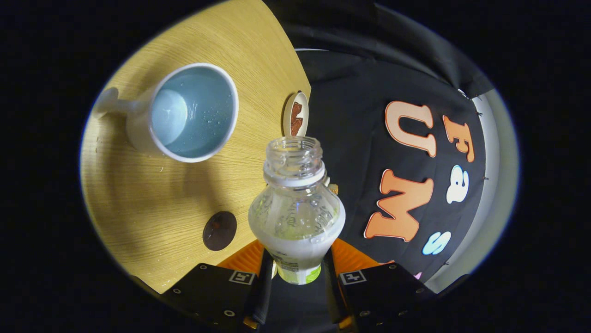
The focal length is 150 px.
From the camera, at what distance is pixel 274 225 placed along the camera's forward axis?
0.265 ft

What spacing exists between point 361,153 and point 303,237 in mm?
626

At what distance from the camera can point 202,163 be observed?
8.69 inches

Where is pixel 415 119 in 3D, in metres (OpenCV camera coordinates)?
(0.587, -0.311, 0.556)

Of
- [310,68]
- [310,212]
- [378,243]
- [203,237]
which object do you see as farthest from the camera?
[310,68]

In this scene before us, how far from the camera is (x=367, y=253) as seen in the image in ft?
1.95

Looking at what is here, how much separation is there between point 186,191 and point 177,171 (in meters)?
0.04

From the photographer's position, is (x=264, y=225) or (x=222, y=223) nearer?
(x=264, y=225)

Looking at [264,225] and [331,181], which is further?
[331,181]

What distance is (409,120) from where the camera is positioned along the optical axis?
0.57m

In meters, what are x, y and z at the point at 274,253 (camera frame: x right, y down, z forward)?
(-0.017, 0.062, 0.088)

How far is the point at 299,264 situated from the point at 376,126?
2.320ft

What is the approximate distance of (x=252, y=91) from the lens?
29.2 centimetres

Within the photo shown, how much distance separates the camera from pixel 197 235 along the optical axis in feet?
0.70

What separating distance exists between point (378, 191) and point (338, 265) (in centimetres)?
60.3

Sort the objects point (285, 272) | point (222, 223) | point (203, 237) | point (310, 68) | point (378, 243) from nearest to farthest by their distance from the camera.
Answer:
point (285, 272), point (203, 237), point (222, 223), point (378, 243), point (310, 68)

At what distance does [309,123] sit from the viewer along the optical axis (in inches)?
27.24

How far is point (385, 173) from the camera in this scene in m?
0.59

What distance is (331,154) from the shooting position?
25.96 inches

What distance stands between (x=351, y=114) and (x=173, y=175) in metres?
0.72

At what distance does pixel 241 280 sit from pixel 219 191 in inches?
9.77

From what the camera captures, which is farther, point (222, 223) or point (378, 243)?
point (378, 243)

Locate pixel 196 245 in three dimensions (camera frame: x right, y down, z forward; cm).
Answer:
(-20.1, 16.2, 20.9)
